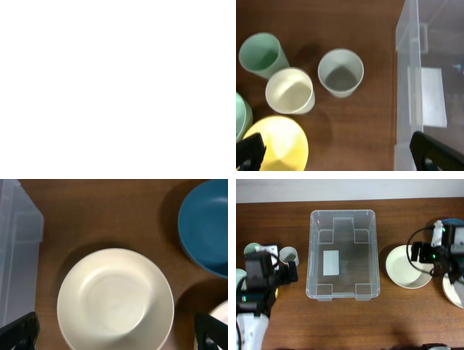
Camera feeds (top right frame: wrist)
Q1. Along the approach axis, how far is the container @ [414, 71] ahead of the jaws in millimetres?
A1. 122 mm

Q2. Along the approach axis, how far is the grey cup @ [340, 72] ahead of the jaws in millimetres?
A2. 246 mm

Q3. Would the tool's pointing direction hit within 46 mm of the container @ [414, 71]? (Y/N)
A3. N

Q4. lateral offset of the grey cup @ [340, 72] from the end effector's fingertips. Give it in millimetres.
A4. 4 mm right

